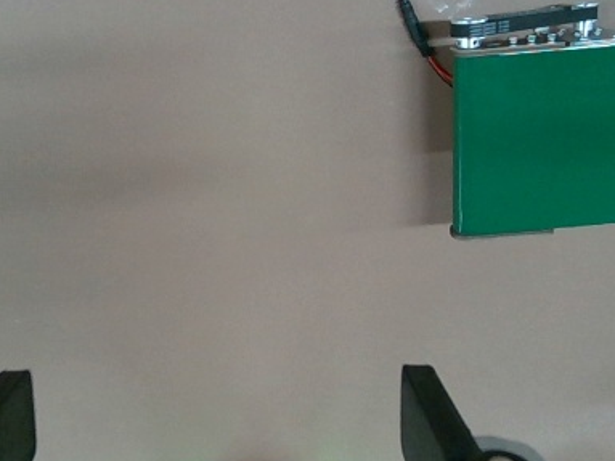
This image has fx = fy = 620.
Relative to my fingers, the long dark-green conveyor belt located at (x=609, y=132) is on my right.
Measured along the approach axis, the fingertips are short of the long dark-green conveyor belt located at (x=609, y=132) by 32.6 cm.
